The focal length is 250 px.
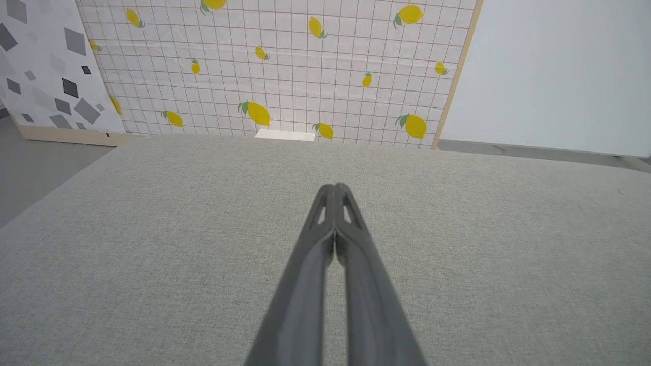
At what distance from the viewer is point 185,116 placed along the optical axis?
1.001 meters

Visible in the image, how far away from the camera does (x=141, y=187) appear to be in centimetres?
33.0

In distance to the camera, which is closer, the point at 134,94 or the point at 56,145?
the point at 134,94

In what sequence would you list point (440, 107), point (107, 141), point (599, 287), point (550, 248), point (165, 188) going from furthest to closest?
point (107, 141)
point (440, 107)
point (165, 188)
point (550, 248)
point (599, 287)

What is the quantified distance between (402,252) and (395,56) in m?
0.755

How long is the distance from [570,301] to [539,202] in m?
0.154

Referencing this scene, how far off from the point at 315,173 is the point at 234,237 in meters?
0.150

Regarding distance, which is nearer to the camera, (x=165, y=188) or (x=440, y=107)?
(x=165, y=188)

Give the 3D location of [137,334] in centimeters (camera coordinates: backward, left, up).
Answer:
(-18.4, 14.3, -12.4)

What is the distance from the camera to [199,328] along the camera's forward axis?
7.48 inches

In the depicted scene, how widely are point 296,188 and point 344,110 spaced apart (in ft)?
2.201

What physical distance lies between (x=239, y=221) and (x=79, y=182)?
26.2cm

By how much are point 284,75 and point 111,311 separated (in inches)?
32.54

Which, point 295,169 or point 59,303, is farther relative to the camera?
point 295,169

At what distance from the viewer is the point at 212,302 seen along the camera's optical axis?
205mm

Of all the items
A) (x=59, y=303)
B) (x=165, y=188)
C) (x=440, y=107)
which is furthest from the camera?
(x=440, y=107)

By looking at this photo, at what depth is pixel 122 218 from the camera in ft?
0.919

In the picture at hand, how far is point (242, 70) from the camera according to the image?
881mm

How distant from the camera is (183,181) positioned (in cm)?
34.2

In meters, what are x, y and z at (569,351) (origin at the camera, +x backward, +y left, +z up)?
(-0.181, -0.193, -0.140)

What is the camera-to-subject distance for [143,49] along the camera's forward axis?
0.860 m

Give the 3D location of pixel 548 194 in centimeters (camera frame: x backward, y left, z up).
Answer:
(-34.6, -32.1, -3.1)

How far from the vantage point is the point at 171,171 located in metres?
0.364
